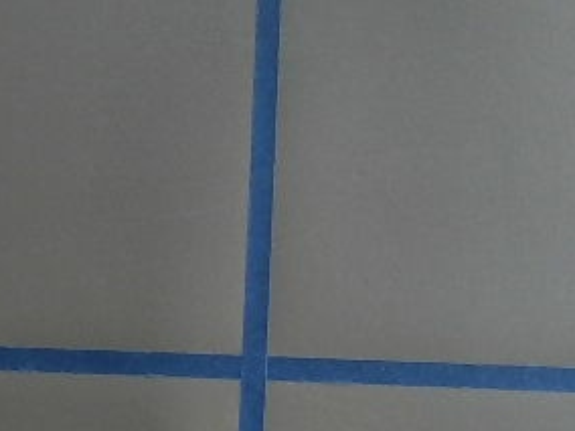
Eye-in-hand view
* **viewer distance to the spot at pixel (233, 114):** 16 inches
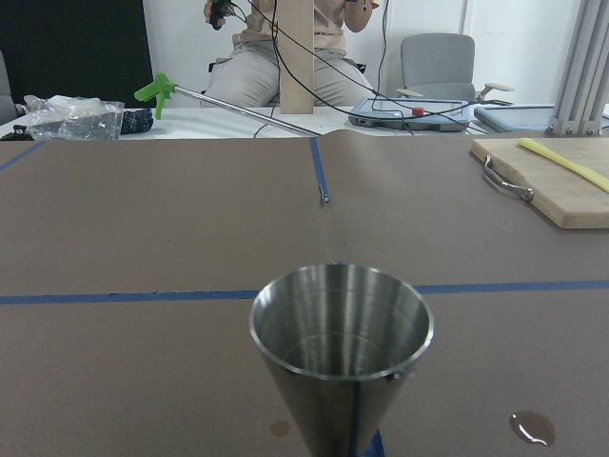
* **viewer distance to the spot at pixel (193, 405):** 9 inches
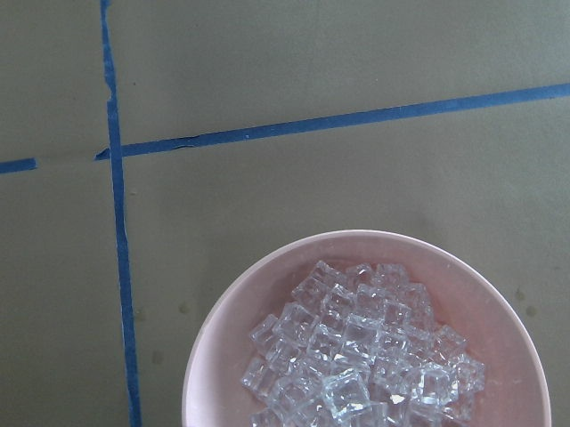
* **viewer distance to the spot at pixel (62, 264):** 14 inches
